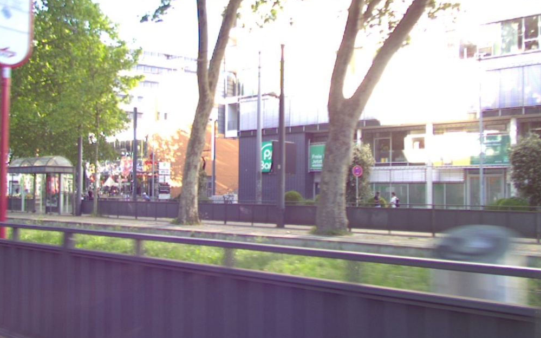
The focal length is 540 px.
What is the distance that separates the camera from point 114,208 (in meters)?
26.5

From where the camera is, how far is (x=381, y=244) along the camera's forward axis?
1286 cm

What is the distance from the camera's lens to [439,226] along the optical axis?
17.1m

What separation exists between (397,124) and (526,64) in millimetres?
9157

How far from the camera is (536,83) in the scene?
3617 cm

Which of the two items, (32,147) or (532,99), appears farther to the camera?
(32,147)

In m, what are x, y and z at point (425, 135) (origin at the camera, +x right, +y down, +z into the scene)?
(12.47, -2.68, 45.44)

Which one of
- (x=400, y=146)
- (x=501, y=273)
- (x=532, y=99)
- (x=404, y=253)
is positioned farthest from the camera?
(x=400, y=146)

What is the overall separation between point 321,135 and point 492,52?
14.7 metres

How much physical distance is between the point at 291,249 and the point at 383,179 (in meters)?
30.9

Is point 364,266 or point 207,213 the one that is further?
point 207,213

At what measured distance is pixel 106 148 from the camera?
5987cm

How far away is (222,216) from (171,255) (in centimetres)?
1026

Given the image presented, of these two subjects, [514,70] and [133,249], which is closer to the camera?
[133,249]

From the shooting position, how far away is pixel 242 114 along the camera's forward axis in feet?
163

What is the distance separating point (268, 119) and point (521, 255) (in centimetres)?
3759

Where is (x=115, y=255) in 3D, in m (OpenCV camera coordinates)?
(-3.57, 1.92, 12.09)

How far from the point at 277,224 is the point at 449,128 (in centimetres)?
2444

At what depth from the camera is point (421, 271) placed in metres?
10.4

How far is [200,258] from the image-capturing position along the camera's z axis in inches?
462

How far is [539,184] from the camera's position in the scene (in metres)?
28.8

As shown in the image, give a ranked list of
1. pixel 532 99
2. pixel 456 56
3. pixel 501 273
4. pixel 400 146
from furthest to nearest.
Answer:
pixel 400 146 → pixel 456 56 → pixel 532 99 → pixel 501 273

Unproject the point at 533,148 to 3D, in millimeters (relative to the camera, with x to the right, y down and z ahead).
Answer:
(13278, -980, 28923)
